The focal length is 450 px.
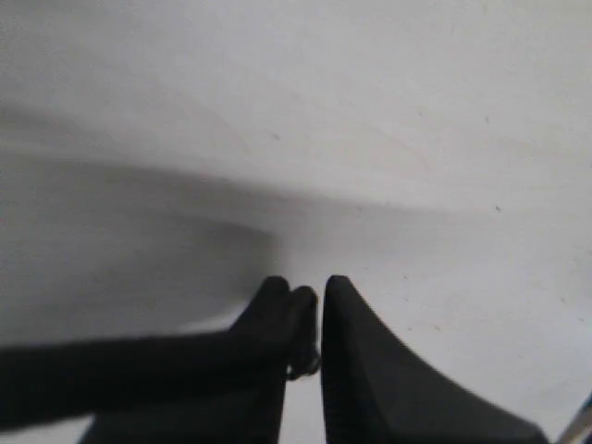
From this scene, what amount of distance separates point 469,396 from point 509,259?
156 millimetres

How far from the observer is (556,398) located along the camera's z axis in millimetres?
356

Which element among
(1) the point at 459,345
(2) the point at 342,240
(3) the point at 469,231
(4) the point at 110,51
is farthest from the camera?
(1) the point at 459,345

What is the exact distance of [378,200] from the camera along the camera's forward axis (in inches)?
5.47

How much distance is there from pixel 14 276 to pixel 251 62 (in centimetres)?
6.4

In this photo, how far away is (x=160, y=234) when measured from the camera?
4.08 inches

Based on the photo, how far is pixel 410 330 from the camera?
0.611ft

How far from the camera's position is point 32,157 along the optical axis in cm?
8.3

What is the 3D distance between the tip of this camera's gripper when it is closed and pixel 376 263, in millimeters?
44

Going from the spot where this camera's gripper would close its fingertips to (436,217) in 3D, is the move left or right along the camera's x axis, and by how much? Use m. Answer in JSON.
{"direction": "right", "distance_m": 0.048}

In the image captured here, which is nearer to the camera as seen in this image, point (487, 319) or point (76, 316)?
point (76, 316)

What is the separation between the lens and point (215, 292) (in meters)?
0.121

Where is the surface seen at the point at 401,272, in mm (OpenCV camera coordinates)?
(38, 25, 164)

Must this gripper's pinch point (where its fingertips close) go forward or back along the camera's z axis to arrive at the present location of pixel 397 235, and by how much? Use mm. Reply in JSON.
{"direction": "forward", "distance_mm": 32}

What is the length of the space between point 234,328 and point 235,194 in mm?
34

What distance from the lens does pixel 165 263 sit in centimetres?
10.8

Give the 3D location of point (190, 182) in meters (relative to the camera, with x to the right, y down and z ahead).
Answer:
(-0.023, -0.005, 0.102)

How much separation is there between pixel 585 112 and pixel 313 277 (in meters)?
0.130

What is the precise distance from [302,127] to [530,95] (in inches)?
3.63

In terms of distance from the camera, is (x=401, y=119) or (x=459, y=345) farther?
(x=459, y=345)

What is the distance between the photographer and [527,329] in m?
0.260

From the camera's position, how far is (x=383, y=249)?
0.152m

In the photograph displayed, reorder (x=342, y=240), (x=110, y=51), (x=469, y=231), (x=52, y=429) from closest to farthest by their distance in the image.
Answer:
(x=110, y=51)
(x=52, y=429)
(x=342, y=240)
(x=469, y=231)

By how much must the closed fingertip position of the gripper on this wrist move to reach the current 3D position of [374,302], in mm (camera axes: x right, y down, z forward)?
(27, 1, 43)

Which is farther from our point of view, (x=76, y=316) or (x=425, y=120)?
(x=425, y=120)

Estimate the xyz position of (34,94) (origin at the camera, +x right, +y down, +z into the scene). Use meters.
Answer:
(-0.045, -0.019, 0.079)

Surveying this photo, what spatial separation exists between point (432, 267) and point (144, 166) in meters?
0.119
